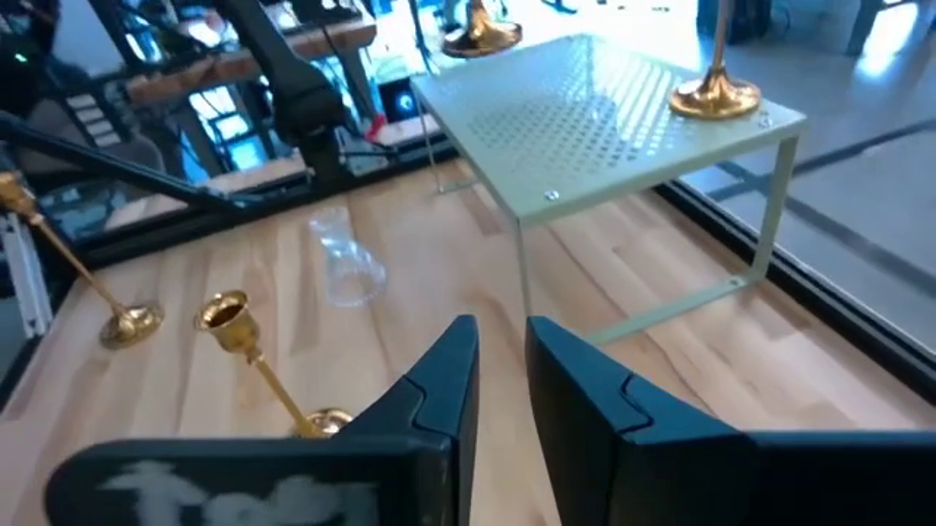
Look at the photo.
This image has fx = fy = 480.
Determine how far the end effector tips are from the short gold candlestick at x=225, y=320. (in cm)
=> 23.3
